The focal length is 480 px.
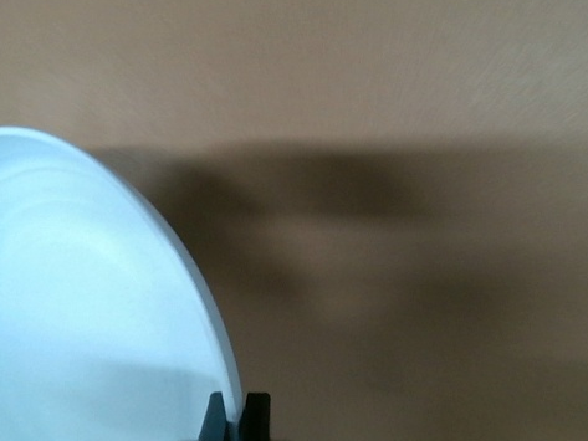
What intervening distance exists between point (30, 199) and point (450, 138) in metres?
0.17

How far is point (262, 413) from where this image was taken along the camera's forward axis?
5.52 inches

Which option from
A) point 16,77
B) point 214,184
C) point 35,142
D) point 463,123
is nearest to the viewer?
point 35,142

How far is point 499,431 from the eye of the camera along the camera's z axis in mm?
208

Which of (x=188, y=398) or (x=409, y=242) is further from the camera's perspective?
(x=409, y=242)

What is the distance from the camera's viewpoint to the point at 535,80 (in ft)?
0.60

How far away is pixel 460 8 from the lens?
0.19 m

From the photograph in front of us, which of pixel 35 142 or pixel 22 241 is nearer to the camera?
pixel 35 142

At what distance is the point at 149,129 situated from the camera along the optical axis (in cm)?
24.4

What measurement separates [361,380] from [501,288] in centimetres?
7.7

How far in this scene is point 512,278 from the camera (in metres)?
0.20

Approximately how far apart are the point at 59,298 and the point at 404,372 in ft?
0.51

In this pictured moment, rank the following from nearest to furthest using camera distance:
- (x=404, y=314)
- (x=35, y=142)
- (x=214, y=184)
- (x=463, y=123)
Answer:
(x=35, y=142), (x=463, y=123), (x=404, y=314), (x=214, y=184)

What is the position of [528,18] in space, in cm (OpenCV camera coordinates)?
(8.4, -7.3, 17.9)

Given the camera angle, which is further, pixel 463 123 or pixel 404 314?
pixel 404 314

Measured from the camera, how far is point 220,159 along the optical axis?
23.3cm

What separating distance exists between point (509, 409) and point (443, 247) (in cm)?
7.5

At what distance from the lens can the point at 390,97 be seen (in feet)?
0.66

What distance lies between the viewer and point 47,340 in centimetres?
20.6

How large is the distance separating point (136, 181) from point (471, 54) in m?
0.17

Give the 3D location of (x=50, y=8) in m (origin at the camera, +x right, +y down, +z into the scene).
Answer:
(-0.129, -0.113, 0.253)

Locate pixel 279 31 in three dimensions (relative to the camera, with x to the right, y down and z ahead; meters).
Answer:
(-0.007, -0.082, 0.212)

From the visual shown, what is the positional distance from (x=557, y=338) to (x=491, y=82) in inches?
4.09
